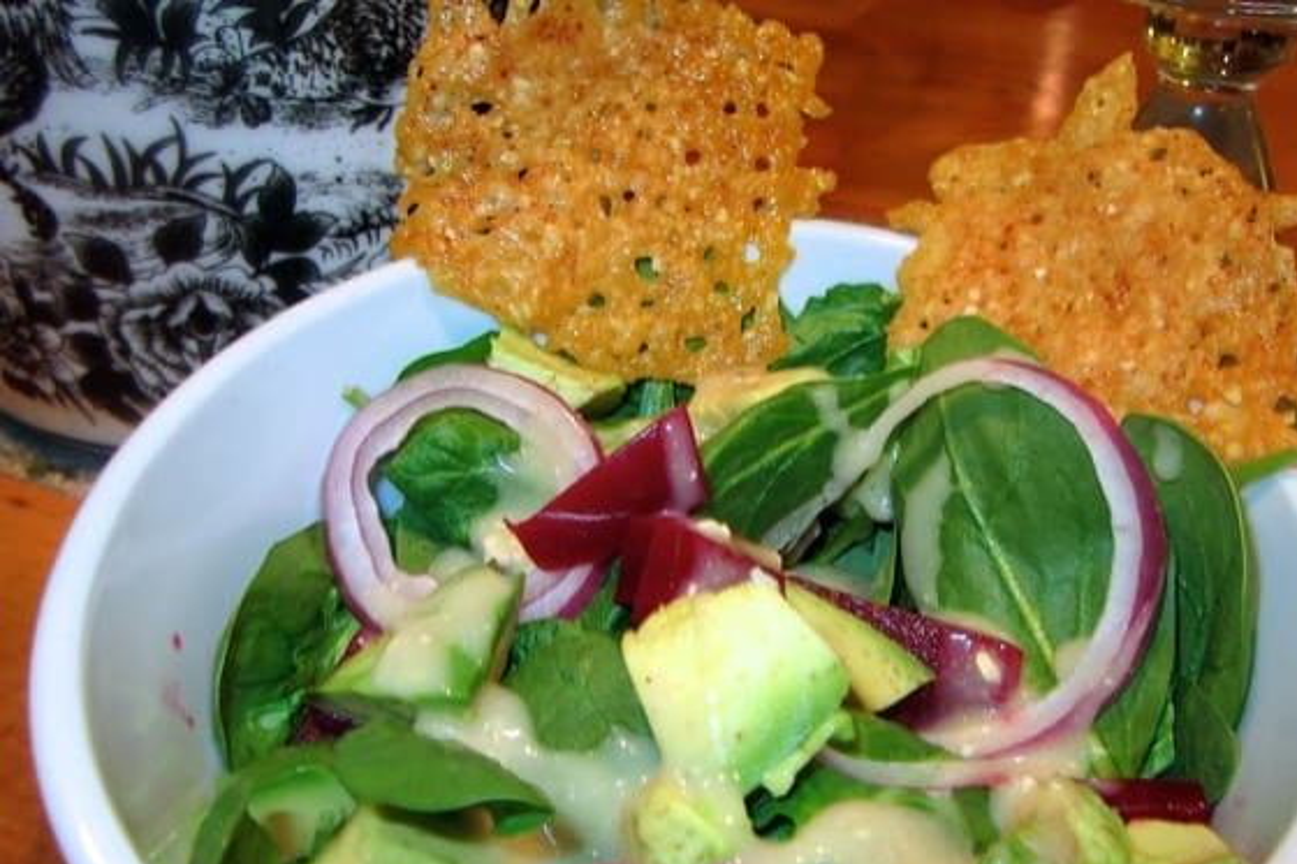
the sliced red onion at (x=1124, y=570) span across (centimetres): 5
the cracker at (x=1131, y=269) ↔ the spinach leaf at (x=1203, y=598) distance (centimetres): 6
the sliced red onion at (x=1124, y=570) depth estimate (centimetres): 36
